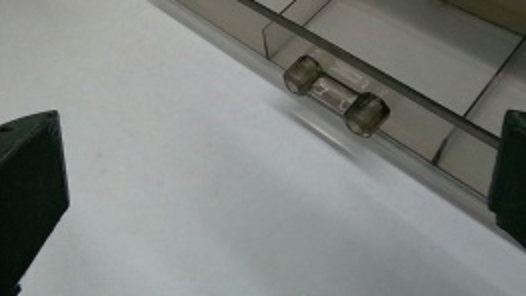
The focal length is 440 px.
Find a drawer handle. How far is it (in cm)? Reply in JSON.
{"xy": [363, 109], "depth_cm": 13.3}
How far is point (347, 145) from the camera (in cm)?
14.7
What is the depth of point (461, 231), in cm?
12.6
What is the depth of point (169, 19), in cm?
19.4
